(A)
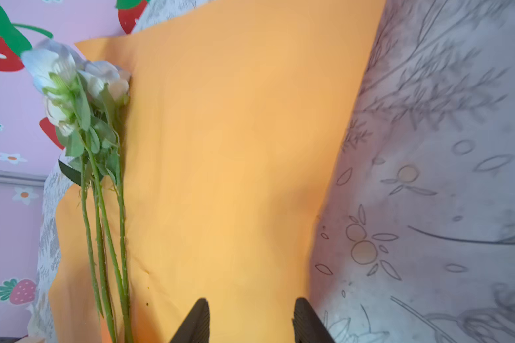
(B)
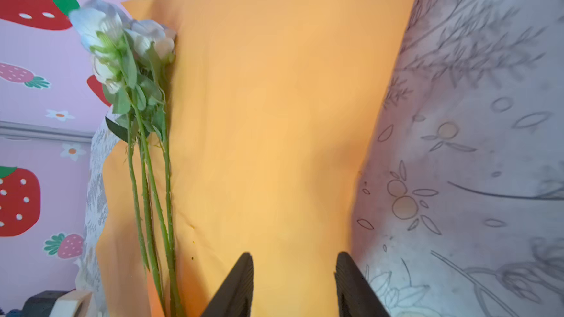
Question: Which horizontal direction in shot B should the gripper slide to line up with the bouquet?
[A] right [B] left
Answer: B

